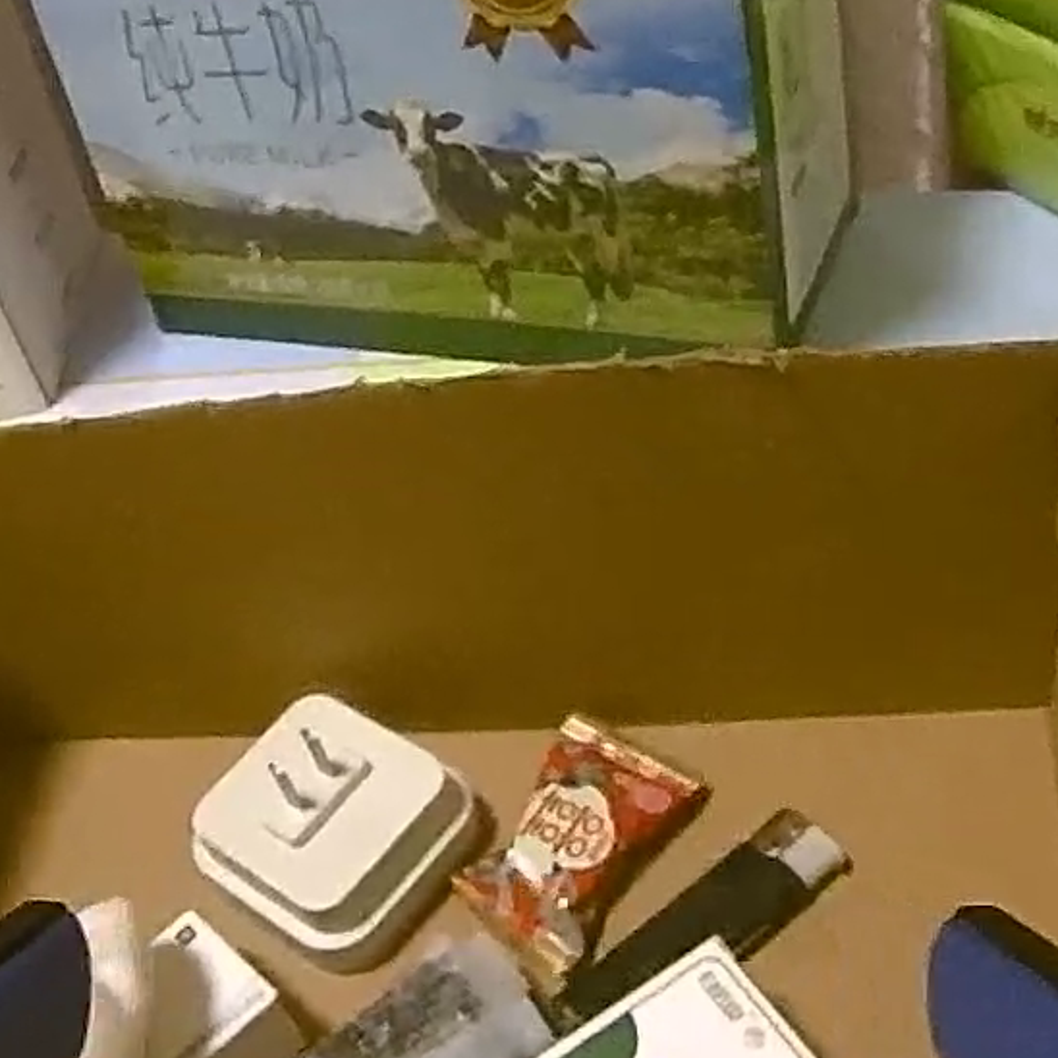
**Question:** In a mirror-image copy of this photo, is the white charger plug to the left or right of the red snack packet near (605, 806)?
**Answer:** right

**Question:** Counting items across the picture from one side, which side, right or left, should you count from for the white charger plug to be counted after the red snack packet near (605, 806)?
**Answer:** right

